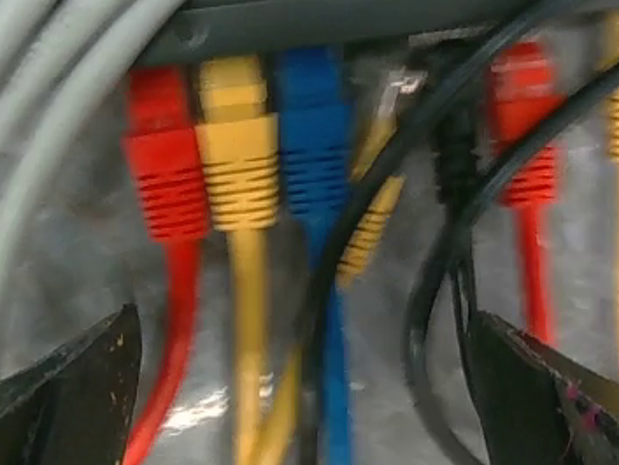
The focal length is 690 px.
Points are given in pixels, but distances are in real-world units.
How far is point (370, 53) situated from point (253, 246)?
0.147 ft

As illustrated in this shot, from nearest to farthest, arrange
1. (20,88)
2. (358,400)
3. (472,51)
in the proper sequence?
(20,88) → (472,51) → (358,400)

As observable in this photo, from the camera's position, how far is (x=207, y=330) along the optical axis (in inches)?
6.24

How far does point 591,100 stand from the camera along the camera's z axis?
0.435 feet

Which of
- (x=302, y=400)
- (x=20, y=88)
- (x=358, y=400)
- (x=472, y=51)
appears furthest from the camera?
(x=358, y=400)

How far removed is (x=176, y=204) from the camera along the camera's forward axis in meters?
0.13

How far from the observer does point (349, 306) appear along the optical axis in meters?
0.17

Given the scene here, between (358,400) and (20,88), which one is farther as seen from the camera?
(358,400)

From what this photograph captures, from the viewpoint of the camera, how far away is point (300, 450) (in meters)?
0.16

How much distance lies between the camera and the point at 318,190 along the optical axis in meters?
0.13

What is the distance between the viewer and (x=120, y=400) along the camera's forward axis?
0.13 m

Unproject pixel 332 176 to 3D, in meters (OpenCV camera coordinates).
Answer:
(0.004, -0.011, 0.132)

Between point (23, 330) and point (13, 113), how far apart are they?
6.2 cm

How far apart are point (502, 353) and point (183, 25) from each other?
0.259 feet

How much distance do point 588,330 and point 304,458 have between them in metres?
0.08

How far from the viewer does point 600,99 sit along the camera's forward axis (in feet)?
0.44

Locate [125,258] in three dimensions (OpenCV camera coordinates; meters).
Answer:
(-0.040, 0.006, 0.149)

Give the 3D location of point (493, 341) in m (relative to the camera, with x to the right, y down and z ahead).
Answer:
(0.034, 0.020, 0.128)

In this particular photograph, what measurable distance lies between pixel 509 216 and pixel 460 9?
0.06 metres

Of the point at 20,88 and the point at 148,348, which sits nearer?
the point at 20,88

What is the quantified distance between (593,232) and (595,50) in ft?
0.15

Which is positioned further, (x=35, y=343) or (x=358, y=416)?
(x=358, y=416)

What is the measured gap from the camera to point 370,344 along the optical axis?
0.17 metres
